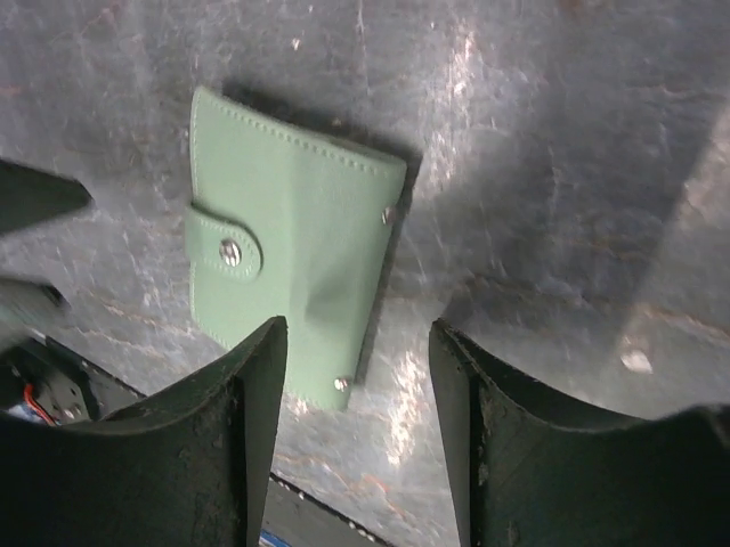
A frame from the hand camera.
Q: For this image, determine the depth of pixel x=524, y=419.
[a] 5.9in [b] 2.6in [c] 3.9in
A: b
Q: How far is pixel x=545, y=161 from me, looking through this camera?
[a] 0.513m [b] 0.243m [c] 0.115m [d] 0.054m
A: c
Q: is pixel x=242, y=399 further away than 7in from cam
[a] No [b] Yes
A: a
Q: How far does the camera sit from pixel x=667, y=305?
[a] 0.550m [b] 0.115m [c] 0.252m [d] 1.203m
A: b
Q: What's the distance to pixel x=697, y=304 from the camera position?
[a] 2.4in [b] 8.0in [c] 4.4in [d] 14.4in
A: c
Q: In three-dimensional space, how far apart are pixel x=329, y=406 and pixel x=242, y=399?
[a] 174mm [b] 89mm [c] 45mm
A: b
